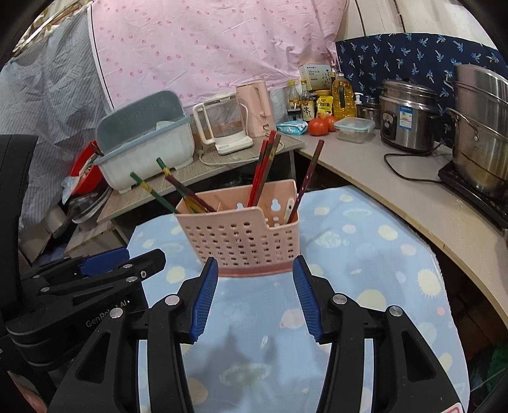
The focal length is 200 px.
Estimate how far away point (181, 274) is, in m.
0.37
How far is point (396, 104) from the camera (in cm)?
46.8
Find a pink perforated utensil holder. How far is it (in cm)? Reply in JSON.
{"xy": [249, 241], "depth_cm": 29.6}
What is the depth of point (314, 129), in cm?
76.4
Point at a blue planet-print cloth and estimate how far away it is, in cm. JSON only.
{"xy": [256, 359], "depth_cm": 22.0}
